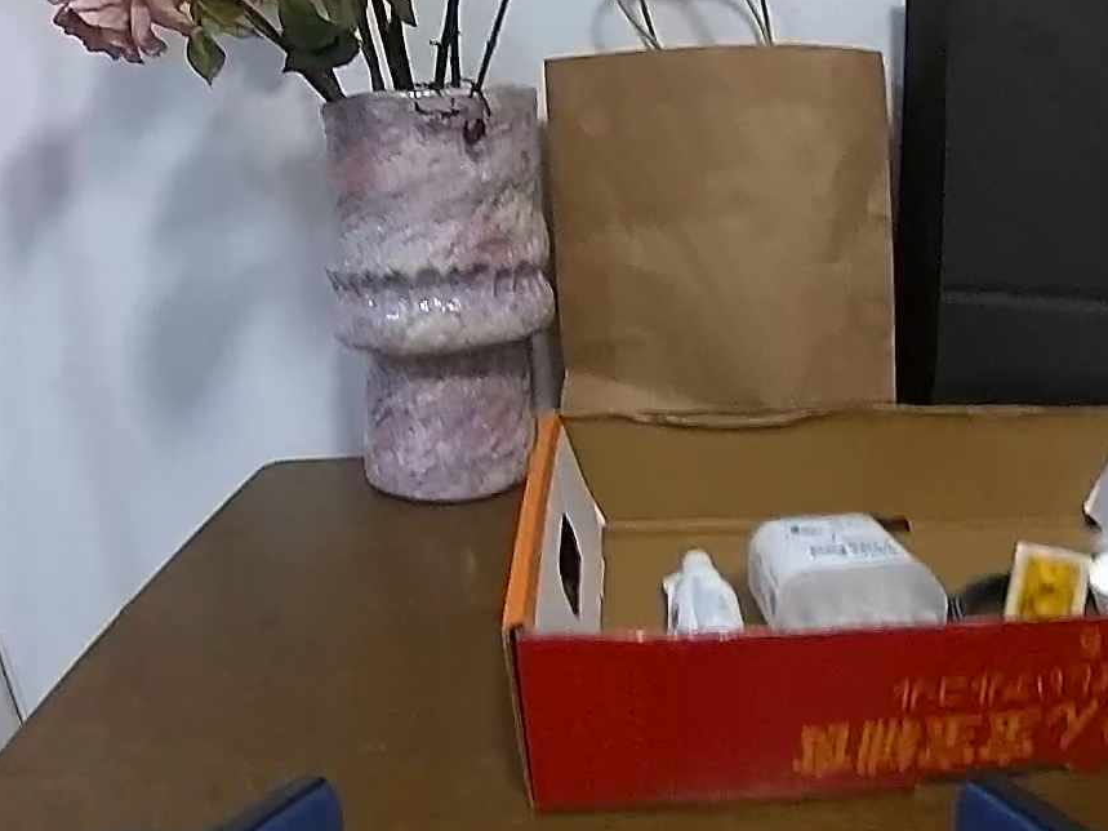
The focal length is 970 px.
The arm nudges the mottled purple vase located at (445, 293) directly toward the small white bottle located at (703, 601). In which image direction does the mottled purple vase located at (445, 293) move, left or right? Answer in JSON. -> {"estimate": "right"}
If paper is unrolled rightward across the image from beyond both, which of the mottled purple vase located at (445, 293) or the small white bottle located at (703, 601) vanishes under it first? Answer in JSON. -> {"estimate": "the mottled purple vase"}
